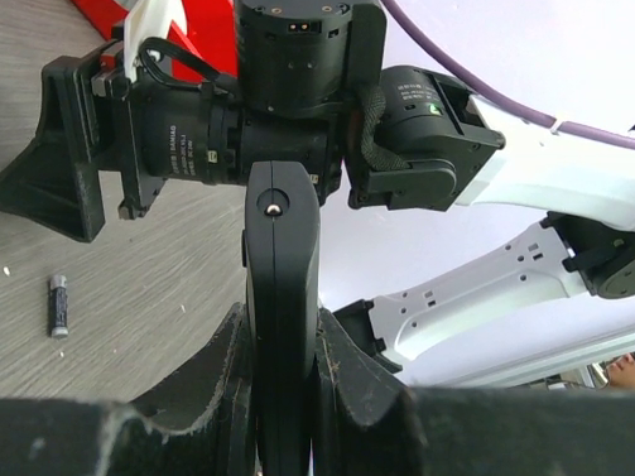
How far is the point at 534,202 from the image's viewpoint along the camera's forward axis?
1.141 ft

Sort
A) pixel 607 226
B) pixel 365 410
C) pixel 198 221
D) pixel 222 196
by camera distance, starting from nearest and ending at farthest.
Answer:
pixel 365 410
pixel 607 226
pixel 198 221
pixel 222 196

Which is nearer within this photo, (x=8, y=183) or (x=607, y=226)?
(x=8, y=183)

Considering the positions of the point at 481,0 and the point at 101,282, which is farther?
the point at 481,0

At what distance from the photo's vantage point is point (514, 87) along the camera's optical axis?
2.472 feet

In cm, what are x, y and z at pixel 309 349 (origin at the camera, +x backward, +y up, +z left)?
(-9.5, -2.2, 0.2)

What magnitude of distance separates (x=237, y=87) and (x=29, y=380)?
0.206 m

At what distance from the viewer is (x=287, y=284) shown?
86mm

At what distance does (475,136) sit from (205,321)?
1.052ft

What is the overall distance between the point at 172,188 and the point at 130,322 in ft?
0.631

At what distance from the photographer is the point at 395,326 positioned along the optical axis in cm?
50.0

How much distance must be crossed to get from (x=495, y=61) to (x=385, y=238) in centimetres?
31.4

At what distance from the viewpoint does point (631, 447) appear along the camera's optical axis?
0.108 feet

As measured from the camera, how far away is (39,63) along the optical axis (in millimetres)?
401

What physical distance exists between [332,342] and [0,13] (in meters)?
0.421

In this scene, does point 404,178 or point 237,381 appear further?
point 404,178

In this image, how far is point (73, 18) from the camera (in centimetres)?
47.7

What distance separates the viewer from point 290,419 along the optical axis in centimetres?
10.2

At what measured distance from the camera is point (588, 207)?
0.364 metres

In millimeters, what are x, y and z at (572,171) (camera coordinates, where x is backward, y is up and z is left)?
(-330, 43, -166)

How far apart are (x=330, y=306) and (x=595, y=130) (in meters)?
0.606

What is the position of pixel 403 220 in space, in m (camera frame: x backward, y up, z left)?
(-0.830, 0.029, -0.141)

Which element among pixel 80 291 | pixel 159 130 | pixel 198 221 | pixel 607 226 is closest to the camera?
pixel 159 130
